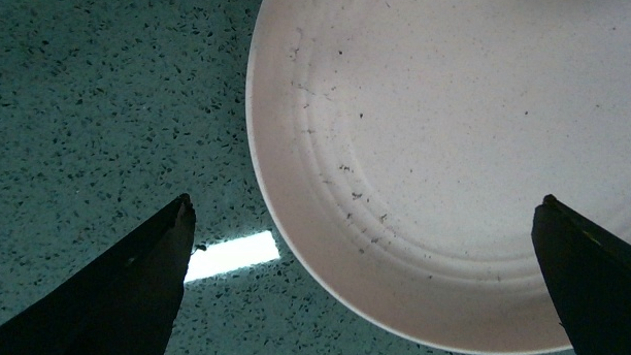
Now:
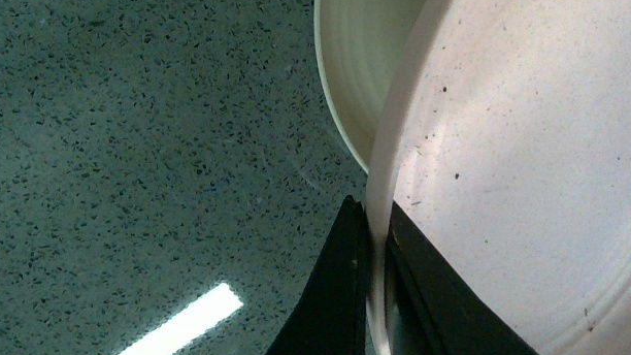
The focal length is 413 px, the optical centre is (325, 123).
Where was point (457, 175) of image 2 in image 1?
moved
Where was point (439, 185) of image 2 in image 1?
moved
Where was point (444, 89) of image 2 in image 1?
moved
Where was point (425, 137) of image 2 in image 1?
moved
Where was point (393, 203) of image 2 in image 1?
on the gripper
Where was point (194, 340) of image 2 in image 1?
out of view
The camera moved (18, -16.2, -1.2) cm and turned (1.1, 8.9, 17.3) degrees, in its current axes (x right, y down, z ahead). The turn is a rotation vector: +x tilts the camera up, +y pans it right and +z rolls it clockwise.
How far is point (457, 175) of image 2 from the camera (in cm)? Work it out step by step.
Match in image 1: it moved, so can't triangulate
Depth by eye ≈ 11.8 cm
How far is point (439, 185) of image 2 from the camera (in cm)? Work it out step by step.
Match in image 1: it moved, so can't triangulate
Depth by eye ≈ 11.6 cm
